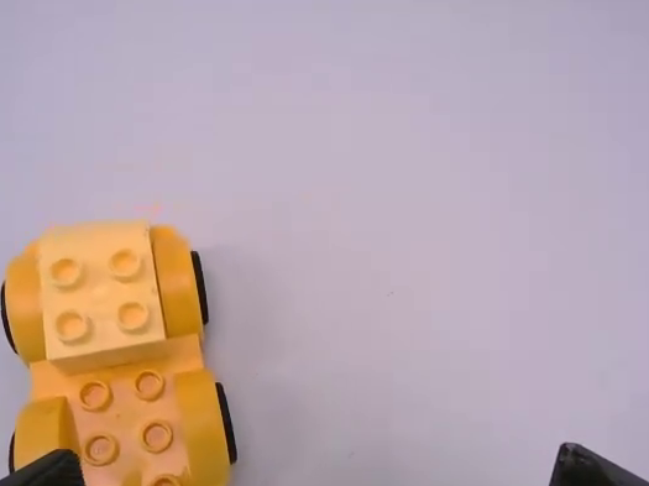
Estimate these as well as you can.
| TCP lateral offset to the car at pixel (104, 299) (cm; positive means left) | +6.0 |
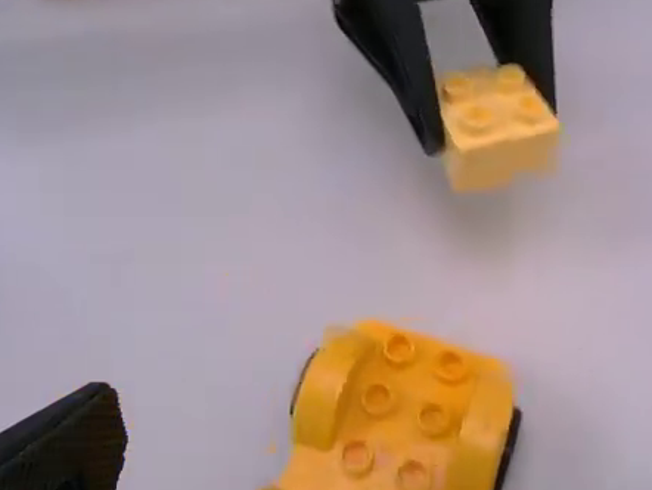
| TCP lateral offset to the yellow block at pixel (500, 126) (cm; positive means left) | -3.0 |
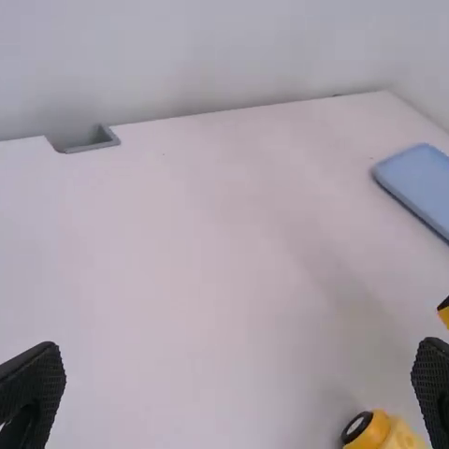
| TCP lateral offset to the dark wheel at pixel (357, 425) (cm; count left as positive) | -8.2 |
